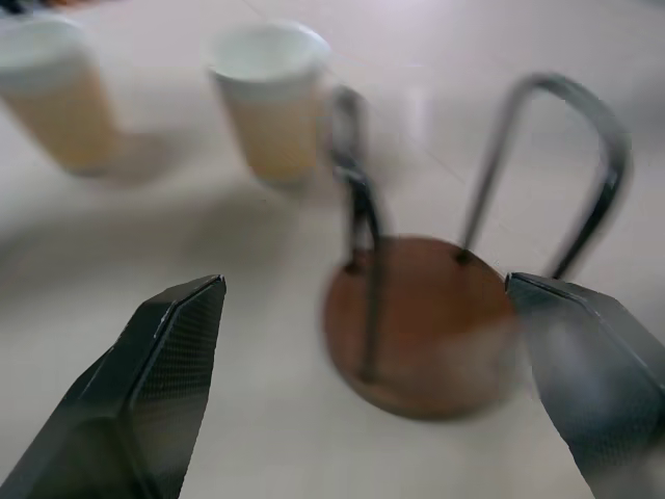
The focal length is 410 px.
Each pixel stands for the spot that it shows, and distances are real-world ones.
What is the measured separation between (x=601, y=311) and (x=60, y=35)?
1.143 feet

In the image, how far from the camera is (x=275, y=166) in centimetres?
29.1

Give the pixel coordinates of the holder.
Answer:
(426,334)

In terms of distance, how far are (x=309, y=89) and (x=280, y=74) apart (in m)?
0.020

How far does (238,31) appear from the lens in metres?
0.269

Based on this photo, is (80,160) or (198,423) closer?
(198,423)

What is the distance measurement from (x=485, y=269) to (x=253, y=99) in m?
0.173

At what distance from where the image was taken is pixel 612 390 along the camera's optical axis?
0.067 m

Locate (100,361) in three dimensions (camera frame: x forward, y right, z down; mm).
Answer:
(65, -36, 18)

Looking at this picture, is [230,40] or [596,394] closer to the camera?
[596,394]

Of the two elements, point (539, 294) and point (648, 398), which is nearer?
point (648, 398)

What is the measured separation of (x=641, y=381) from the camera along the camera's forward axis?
61mm

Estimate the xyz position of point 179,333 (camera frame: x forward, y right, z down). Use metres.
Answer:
(0.073, -0.027, 0.015)

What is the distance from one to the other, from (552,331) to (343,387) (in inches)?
5.38

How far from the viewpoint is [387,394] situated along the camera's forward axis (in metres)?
0.198

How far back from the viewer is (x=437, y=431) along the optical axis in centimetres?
18.7

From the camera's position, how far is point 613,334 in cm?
6.7

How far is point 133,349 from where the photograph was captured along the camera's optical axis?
0.065 metres
